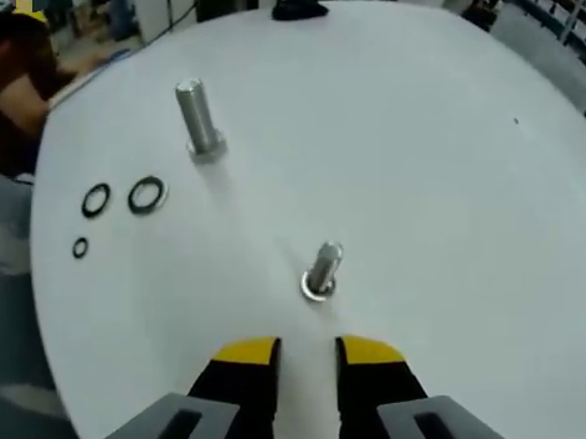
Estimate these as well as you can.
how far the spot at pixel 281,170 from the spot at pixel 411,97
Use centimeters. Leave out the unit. 18.2
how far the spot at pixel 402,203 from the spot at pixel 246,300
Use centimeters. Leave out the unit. 12.7
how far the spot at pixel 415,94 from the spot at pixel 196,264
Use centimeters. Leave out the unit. 28.1
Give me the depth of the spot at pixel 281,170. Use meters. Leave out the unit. 0.192
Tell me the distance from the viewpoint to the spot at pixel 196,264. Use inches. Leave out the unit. 6.1
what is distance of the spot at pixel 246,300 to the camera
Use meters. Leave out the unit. 0.146
